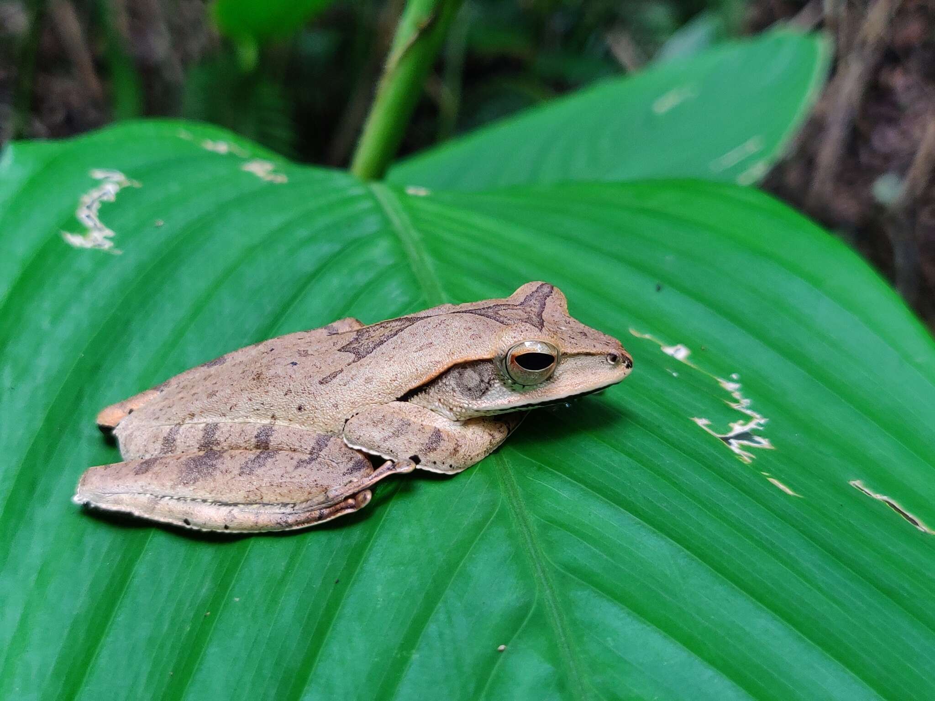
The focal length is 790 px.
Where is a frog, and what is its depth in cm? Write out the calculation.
Location: (342, 412)
Endpoints: (76, 491), (619, 341)
Apparent size = sqrt((619 - 76)**2 + (491 - 341)**2) = 563 px
Physical size ~ 6.2 cm
Distance from the camera = focal length * physical size / apparent size = 790 * 6.2 / 563 = 8.7 cm
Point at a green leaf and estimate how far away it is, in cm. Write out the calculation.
Location: (646, 122)
Endpoints: (392, 181), (822, 84)
Apparent size = sqrt((822 - 392)**2 + (181 - 84)**2) = 441 px
Physical size ~ 9.0 cm
Distance from the camera = focal length * physical size / apparent size = 790 * 9.0 / 441 = 16.1 cm
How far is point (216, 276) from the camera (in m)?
0.100
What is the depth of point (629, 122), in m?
0.162
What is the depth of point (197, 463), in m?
0.085
